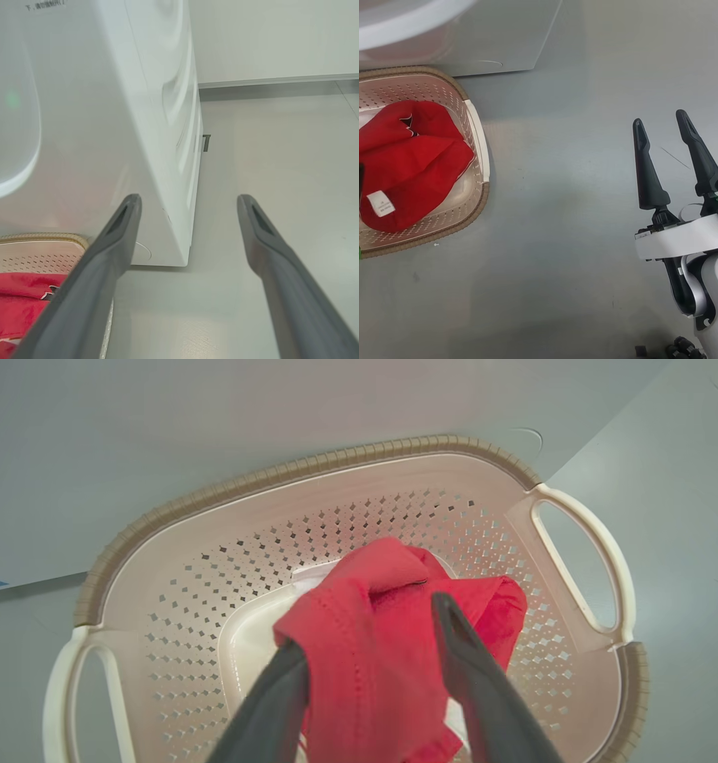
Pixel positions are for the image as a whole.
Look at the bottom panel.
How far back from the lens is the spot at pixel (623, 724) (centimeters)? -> 13.7
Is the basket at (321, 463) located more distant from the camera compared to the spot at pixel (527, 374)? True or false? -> True.
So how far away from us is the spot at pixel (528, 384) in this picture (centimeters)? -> 12.7
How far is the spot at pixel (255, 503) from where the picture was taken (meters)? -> 0.159
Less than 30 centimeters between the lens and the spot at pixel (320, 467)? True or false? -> True.
